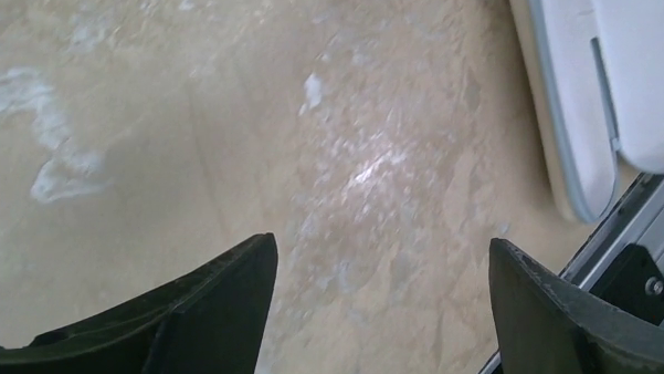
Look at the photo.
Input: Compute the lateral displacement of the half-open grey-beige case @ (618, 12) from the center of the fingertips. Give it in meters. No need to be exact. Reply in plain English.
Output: The left-right offset of the half-open grey-beige case @ (618, 12) with respect to the end effector is 0.15 m right.
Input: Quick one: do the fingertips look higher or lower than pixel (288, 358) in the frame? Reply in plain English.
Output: The fingertips are higher in the frame.
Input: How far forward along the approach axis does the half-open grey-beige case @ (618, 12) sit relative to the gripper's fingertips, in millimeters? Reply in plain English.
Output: The forward distance from the fingertips along the approach axis to the half-open grey-beige case @ (618, 12) is 210 mm.
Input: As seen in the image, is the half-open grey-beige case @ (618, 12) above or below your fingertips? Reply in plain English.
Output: In the image, the half-open grey-beige case @ (618, 12) is above the fingertips.
